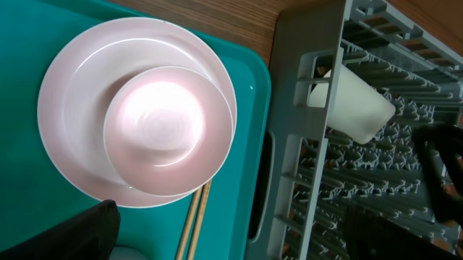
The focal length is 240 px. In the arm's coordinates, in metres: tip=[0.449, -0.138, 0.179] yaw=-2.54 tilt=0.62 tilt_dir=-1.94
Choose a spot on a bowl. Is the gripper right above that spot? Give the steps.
Bowl: pixel (168, 130)
Spot straight below the gripper: (146, 144)
Gap right in the image ≈ 0.023 m
Gap up in the image ≈ 0.014 m
Image right, in the arm's axes = (cos(yaw), sin(yaw)) = (cos(-2.54), sin(-2.54)) = (-0.824, -0.566)
Image up, in the arm's axes = (-sin(yaw), cos(yaw)) = (0.566, -0.824)
Move = gap right * image right + gap up * image up = 0.023 * (-0.824, -0.566) + 0.014 * (0.566, -0.824) = (-0.011, -0.025) m
New position = tip + move = (0.449, -0.138) + (-0.011, -0.025) = (0.438, -0.163) m
Length of the move = sqrt((-0.011)^2 + (-0.025)^2) = 0.027 m
Lined up (within 0.02 m)? 0.027 >= 0.02, so no
